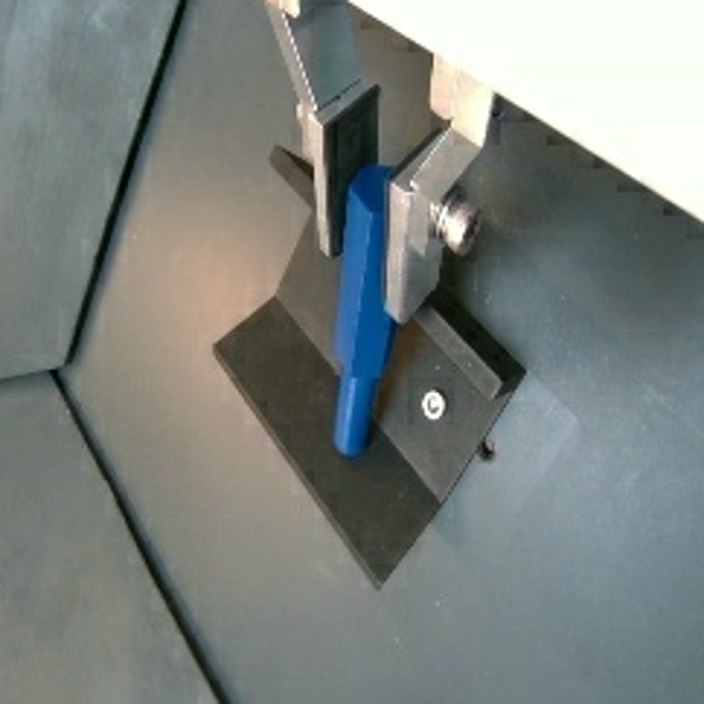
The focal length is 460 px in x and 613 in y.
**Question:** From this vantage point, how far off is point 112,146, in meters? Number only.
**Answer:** 0.305

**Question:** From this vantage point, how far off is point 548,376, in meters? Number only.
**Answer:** 0.187

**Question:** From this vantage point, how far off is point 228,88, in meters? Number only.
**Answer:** 0.271

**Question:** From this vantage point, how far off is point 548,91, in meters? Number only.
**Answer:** 0.062

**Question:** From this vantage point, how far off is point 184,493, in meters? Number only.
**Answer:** 0.299

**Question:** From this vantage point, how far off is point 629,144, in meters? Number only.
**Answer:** 0.057

